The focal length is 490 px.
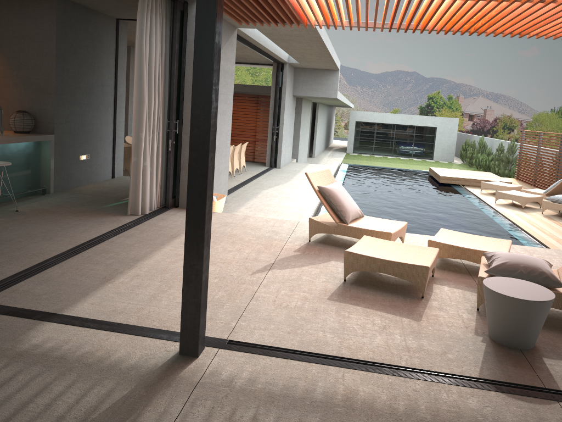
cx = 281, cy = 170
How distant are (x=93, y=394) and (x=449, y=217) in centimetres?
821

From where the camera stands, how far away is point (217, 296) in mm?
3968

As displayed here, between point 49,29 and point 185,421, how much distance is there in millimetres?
6560

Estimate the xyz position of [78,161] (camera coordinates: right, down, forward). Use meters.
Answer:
(-3.36, -0.14, 8.07)

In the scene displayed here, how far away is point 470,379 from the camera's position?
293cm

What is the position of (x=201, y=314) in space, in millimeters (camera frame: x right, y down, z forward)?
(-482, 867, 2927)

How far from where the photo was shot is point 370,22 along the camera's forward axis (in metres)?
7.00

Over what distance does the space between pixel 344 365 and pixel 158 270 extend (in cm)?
216

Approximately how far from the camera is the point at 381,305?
403 cm

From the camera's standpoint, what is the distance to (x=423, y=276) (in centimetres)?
423

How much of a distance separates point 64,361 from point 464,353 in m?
2.55

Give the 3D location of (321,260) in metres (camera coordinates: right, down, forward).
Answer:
(0.43, 0.95, 5.12)

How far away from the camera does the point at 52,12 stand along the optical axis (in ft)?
23.5

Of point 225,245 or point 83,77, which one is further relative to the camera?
point 83,77

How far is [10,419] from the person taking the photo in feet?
7.47

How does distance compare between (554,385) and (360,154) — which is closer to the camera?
(554,385)

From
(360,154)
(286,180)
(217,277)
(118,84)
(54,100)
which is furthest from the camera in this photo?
(360,154)

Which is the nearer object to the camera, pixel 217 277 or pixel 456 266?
pixel 217 277

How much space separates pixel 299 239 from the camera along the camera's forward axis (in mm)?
5889

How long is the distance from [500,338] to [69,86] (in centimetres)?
691

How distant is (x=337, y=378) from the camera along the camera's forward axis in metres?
2.84

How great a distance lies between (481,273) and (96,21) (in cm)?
716

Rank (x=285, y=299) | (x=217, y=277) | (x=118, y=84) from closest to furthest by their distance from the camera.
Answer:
(x=285, y=299), (x=217, y=277), (x=118, y=84)
